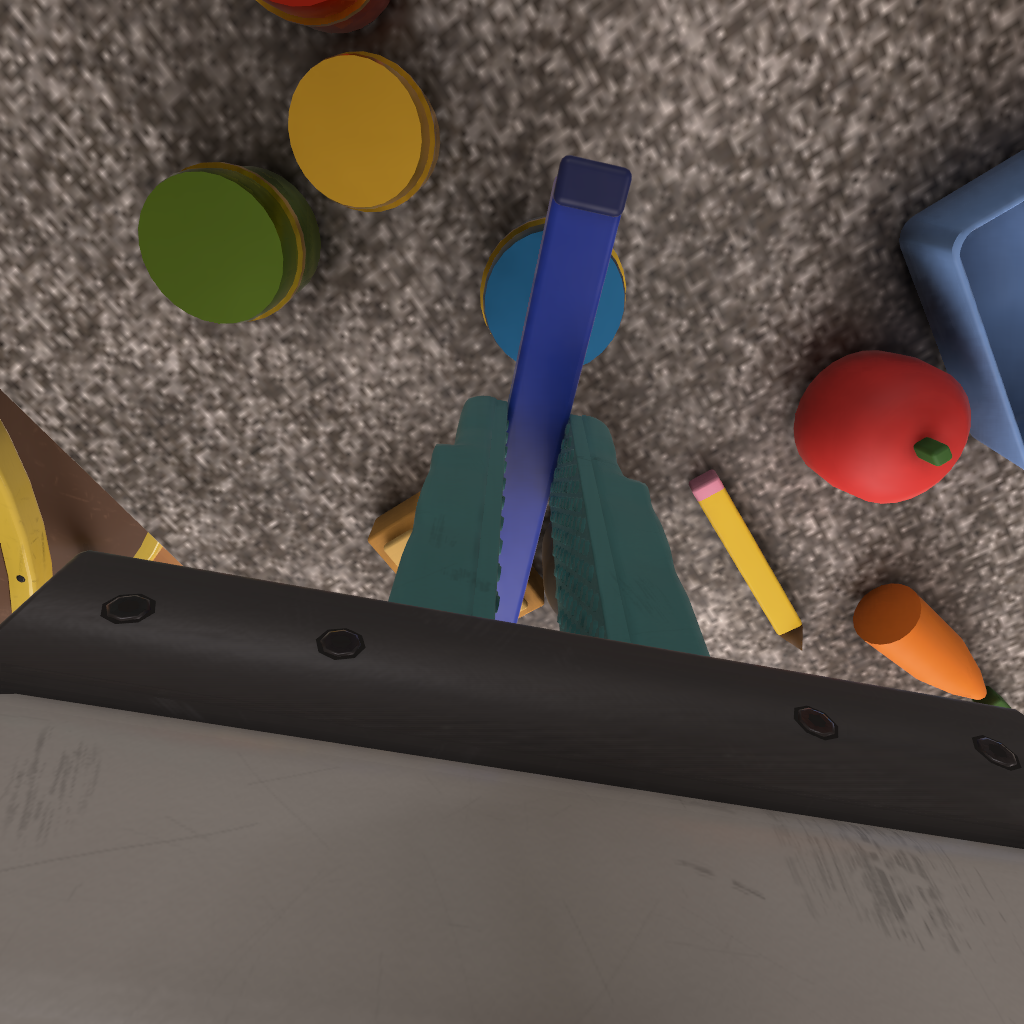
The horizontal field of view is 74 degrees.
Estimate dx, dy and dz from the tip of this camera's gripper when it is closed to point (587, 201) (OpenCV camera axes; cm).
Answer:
(1.2, -5.0, -3.6)

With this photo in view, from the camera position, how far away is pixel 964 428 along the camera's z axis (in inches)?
11.93

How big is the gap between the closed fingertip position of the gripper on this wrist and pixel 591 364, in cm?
18.1

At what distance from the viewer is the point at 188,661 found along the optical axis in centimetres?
6.2

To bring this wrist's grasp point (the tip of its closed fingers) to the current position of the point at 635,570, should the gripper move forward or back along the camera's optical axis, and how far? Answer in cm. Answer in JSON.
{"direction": "back", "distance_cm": 7.1}

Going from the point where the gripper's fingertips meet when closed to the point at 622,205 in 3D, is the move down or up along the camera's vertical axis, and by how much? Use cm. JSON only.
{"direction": "up", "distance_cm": 5.0}

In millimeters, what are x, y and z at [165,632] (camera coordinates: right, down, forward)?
(-33, 11, 65)

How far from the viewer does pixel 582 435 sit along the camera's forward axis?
0.547 ft

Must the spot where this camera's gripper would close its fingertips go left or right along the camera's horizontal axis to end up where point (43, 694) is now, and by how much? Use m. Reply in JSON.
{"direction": "left", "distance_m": 0.045}

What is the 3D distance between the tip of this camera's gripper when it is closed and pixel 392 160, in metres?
0.147

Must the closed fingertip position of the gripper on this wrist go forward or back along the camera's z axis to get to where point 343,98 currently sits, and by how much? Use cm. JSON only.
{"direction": "forward", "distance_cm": 6.6}

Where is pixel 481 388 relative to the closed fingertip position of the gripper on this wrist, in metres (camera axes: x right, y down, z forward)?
(-0.021, -0.048, 0.174)

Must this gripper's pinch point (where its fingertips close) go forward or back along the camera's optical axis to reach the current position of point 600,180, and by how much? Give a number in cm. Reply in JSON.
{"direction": "back", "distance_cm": 3.8}

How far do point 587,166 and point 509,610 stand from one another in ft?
0.391

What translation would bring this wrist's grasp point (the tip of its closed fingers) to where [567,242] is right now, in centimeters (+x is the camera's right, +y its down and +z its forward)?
(0.8, -4.4, -3.0)

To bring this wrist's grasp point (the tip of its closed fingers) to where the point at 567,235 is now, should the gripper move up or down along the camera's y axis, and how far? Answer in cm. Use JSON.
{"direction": "up", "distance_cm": 4.5}

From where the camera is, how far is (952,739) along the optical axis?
75 millimetres

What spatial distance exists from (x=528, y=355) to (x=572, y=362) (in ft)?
0.036

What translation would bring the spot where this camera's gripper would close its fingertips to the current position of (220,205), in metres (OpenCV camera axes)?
(-0.119, -0.103, 0.083)

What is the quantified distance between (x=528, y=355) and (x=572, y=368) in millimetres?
11
